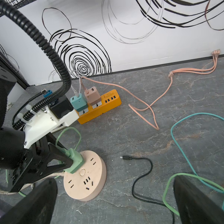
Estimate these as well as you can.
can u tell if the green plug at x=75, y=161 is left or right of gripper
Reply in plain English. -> From what I can see, left.
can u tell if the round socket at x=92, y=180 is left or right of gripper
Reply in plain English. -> From what I can see, left.
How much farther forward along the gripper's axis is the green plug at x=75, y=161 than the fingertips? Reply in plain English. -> Still 0.140 m.
